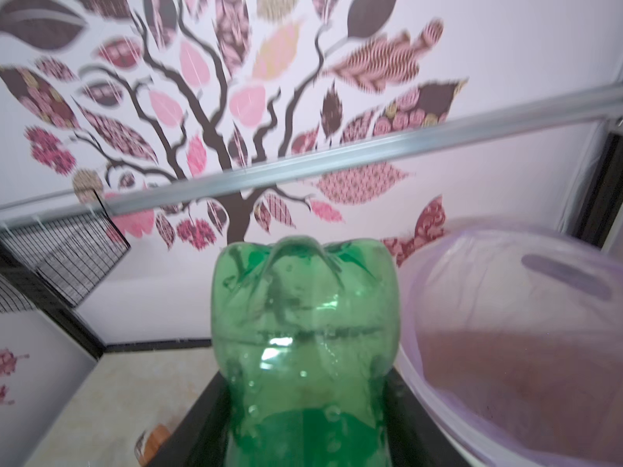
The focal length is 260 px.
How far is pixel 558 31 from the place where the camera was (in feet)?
1.07

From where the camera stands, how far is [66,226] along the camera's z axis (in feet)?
1.70

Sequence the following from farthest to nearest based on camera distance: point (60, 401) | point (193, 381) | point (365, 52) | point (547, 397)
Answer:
1. point (60, 401)
2. point (193, 381)
3. point (547, 397)
4. point (365, 52)

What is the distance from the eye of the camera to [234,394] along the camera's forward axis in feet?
0.25

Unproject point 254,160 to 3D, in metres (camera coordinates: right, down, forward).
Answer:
(-0.102, -0.122, 0.455)

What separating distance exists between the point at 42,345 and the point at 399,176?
961mm

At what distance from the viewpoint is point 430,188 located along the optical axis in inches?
18.62

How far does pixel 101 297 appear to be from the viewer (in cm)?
70.2

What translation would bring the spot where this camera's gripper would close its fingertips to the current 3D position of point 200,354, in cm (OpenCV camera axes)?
(-29.1, 25.1, 60.0)

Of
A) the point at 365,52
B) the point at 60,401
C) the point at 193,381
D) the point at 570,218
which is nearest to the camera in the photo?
the point at 365,52

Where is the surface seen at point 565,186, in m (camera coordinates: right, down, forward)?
(0.431, -0.076, 0.453)

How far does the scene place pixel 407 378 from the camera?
0.27 metres

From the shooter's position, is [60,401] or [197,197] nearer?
[197,197]

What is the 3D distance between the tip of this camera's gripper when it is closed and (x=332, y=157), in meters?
0.36

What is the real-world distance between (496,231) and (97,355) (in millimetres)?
1054

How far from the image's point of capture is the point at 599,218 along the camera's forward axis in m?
0.43

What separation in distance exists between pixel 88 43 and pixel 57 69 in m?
0.07

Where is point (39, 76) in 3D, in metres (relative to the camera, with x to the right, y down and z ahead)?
(-0.430, -0.232, 0.392)

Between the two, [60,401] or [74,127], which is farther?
[60,401]

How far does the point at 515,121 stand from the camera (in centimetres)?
35.9

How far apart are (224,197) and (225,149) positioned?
0.10m

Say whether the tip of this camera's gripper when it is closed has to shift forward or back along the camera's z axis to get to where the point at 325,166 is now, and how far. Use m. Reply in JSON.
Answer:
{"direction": "forward", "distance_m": 0.322}

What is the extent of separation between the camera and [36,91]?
0.41m

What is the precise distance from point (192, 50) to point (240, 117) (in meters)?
0.10

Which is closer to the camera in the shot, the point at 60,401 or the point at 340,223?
the point at 340,223

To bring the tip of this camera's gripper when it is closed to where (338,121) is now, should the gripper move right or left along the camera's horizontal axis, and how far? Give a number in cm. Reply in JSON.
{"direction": "right", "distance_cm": 4.5}

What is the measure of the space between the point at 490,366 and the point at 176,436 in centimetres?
57.5
